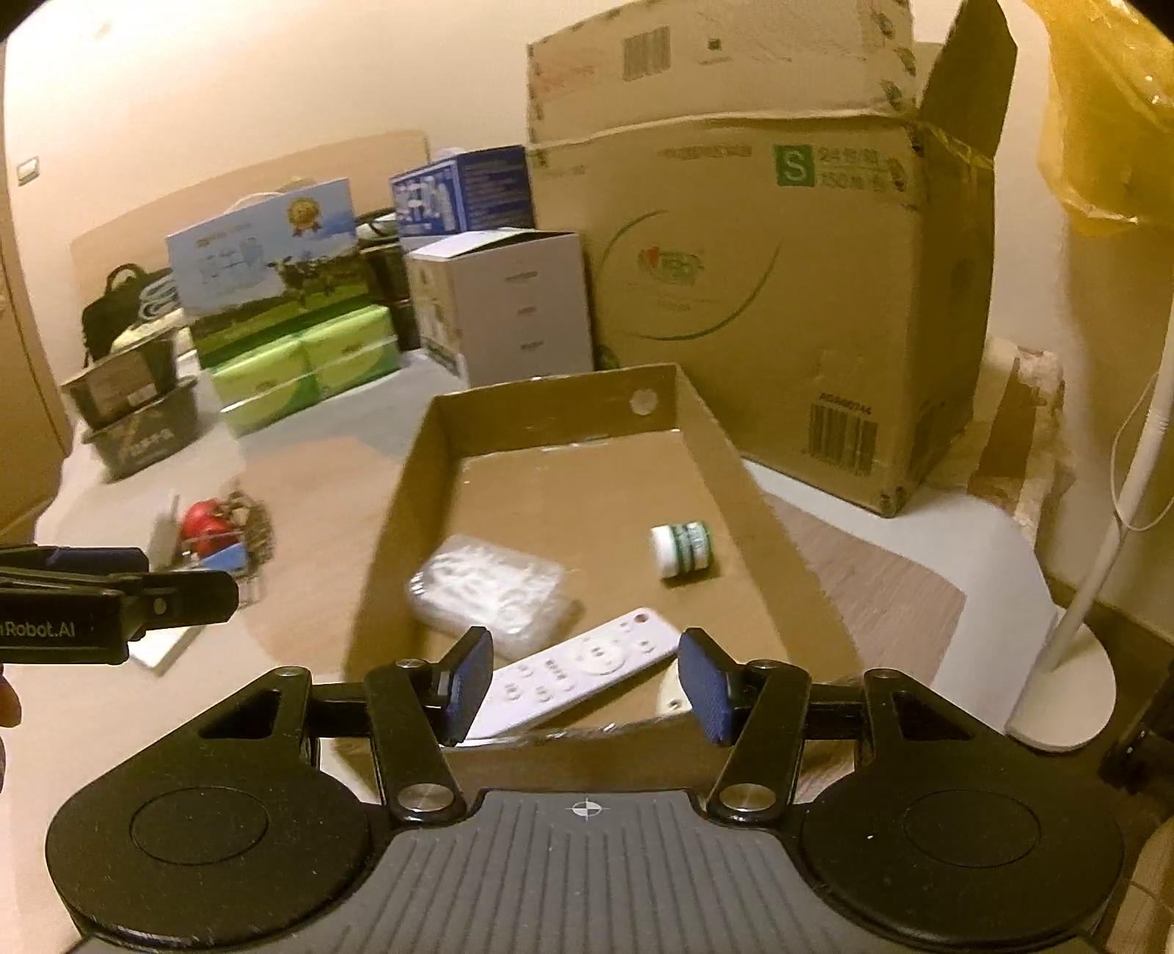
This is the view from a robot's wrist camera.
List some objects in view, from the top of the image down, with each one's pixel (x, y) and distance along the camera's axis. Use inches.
1. blue milk carton box: [489, 188]; 20.3 in
2. blue milk carton box: [266, 271]; 23.6 in
3. large brown cardboard box: [822, 282]; 12.2 in
4. white cardboard box: [504, 305]; 17.9 in
5. black plastic food container: [157, 429]; 23.3 in
6. large brown cardboard box: [575, 472]; 17.5 in
7. red fruit: [207, 533]; 15.0 in
8. clear plastic container: [519, 597]; 11.6 in
9. white power strip: [529, 691]; 10.0 in
10. white power strip: [672, 699]; 9.4 in

